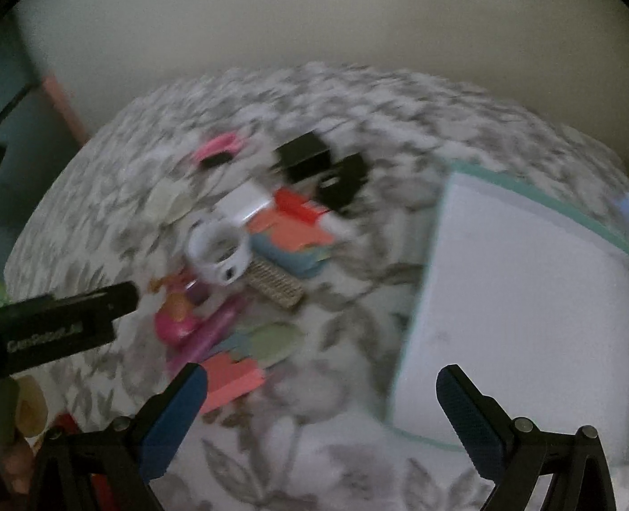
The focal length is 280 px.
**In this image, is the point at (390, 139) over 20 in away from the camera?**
no

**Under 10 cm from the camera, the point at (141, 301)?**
no

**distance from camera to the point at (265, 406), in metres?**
Depth: 0.170 m.

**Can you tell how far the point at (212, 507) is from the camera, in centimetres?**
Roughly 12.9 cm.

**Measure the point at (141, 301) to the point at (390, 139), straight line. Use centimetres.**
It's about 31.8 cm.

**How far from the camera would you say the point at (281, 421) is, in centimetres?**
The depth is 16.3 cm.

